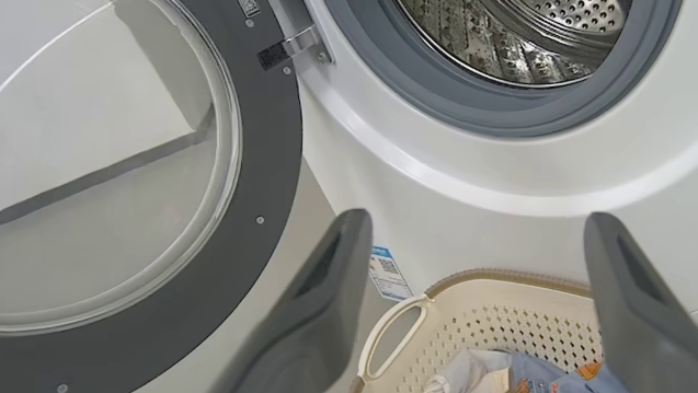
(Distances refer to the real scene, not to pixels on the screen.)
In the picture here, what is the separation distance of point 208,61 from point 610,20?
486 mm

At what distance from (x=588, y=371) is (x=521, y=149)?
0.231 m

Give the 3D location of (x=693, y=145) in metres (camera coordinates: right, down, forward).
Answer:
(0.247, -0.035, 0.350)

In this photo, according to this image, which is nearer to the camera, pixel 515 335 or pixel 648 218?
pixel 648 218

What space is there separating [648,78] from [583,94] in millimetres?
51

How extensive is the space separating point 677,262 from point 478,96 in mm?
224

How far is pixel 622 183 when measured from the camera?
0.415 meters

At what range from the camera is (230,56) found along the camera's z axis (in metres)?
0.504

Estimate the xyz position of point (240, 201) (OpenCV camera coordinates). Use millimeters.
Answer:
(-99, 4, 533)

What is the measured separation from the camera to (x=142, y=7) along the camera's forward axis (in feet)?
1.464

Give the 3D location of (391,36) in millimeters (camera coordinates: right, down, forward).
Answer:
(39, -154, 508)

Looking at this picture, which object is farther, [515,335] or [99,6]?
[515,335]

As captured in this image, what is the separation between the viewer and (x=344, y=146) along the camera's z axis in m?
0.608

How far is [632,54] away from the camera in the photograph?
339 mm

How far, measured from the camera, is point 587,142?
417mm

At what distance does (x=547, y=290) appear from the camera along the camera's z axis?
0.523m

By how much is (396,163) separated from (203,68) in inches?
8.09

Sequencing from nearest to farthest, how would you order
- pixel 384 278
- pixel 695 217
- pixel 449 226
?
pixel 695 217, pixel 449 226, pixel 384 278

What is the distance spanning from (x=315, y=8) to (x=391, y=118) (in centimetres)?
13.1

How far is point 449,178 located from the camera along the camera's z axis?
1.795 feet

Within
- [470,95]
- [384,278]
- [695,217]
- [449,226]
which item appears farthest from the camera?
[384,278]

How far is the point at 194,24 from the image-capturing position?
47.8cm

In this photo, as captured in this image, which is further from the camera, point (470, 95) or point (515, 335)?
point (515, 335)
